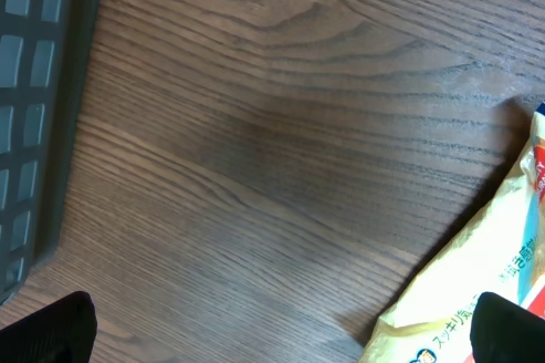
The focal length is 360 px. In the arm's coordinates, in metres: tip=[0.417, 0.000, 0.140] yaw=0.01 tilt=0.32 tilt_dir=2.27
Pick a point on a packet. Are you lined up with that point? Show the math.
Packet: at (538, 250)
Going straight down, the gripper lands at: (322, 191)
Offset right in the picture: about 0.121 m
Offset up in the picture: about -0.022 m
Picture right, in the arm's axes = (cos(yaw), sin(yaw)) = (cos(0.01), sin(0.01)) = (1.000, 0.010)
Picture up, in the arm's axes = (-sin(yaw), cos(yaw)) = (-0.010, 1.000)
Move = offset right * picture right + offset up * picture up = 0.121 * (1.000, 0.010) + (-0.022) * (-0.010, 1.000) = (0.121, -0.021) m
New position = tip + move = (0.417, 0.000) + (0.121, -0.021) = (0.538, -0.021) m
Length of the move = sqrt(0.121^2 + (-0.021)^2) = 0.123 m
Lined up (within 0.02 m)? 0.123 >= 0.02, so no
